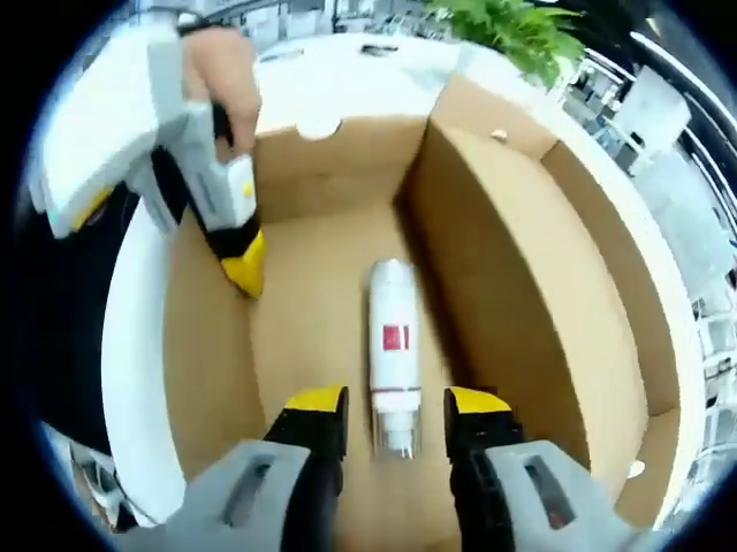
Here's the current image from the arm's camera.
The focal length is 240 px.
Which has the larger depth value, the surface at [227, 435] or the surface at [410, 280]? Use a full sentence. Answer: In this photo, of the surface at [227, 435] and the surface at [410, 280], the more distant one is the surface at [410, 280].
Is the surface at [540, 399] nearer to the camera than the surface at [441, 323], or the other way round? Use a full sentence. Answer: Weighing the surface at [441, 323] against the surface at [540, 399] for camera distance, the nearer is the surface at [540, 399].
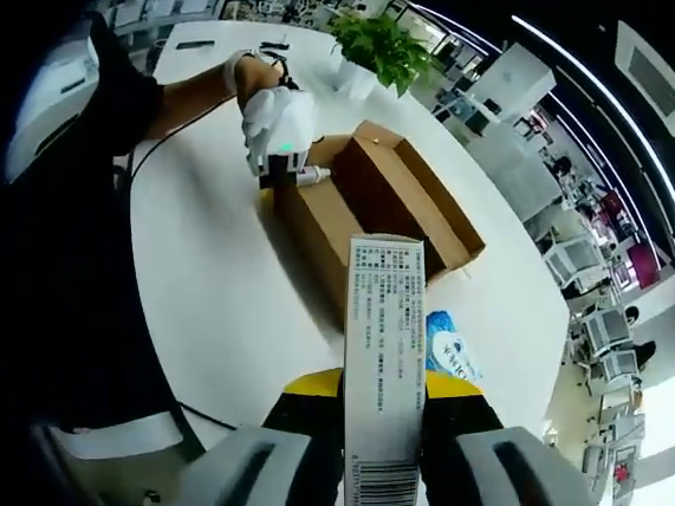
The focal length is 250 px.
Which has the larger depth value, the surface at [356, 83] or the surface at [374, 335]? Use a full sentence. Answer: In this photo, of the surface at [356, 83] and the surface at [374, 335], the more distant one is the surface at [356, 83].
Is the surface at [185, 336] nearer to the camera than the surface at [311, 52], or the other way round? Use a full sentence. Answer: Weighing the surface at [311, 52] against the surface at [185, 336] for camera distance, the nearer is the surface at [185, 336].
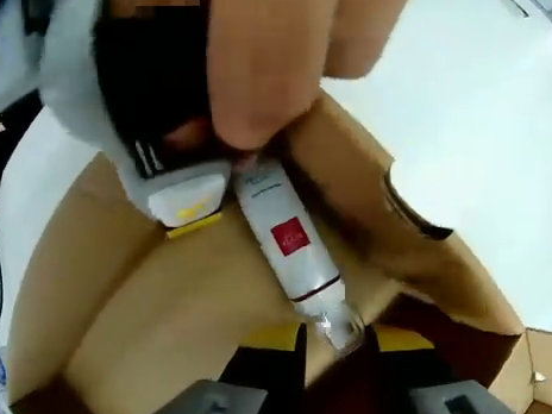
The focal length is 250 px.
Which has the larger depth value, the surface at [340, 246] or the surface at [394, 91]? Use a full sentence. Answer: In this photo, of the surface at [340, 246] and the surface at [394, 91], the more distant one is the surface at [394, 91].
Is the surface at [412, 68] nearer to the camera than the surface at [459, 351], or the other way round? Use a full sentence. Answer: Weighing the surface at [459, 351] against the surface at [412, 68] for camera distance, the nearer is the surface at [459, 351].
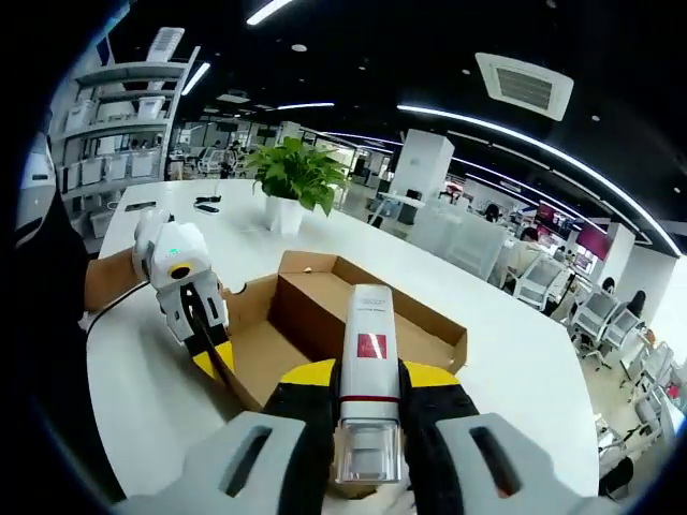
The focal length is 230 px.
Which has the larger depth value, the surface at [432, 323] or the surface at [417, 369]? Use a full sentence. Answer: In this photo, of the surface at [432, 323] and the surface at [417, 369], the more distant one is the surface at [432, 323].
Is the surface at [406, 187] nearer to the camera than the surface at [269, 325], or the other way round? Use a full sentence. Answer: Weighing the surface at [269, 325] against the surface at [406, 187] for camera distance, the nearer is the surface at [269, 325].
